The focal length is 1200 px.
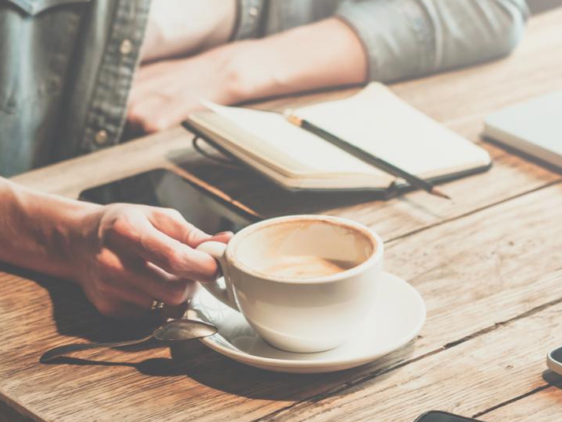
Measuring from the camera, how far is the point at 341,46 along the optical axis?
1.29 meters

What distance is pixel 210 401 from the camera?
0.76m

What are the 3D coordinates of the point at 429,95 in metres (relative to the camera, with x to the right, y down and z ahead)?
(0.16, -0.12, 1.28)

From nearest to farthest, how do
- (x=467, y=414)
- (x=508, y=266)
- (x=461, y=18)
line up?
(x=467, y=414) → (x=508, y=266) → (x=461, y=18)

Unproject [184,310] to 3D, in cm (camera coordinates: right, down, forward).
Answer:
(-7, 7, 85)

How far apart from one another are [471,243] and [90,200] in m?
0.32

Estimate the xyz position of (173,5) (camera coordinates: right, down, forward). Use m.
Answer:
(-0.12, -0.23, 1.32)

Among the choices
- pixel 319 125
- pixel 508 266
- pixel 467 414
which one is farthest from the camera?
pixel 319 125

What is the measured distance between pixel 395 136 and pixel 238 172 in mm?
149

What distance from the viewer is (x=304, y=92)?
1.28 meters

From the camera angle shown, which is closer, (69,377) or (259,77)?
(69,377)

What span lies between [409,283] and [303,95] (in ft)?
1.35

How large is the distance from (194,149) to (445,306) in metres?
0.35

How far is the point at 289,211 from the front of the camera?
102cm

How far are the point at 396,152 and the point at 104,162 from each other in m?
0.27

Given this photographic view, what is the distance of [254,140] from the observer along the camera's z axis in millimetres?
1060

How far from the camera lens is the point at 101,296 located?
2.79ft

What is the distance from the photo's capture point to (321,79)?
1279 millimetres

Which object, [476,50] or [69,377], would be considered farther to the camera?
[476,50]

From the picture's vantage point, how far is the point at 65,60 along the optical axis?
1.24 m

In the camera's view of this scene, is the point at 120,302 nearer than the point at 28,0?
Yes

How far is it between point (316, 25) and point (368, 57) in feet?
0.26

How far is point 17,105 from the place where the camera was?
1.22 metres
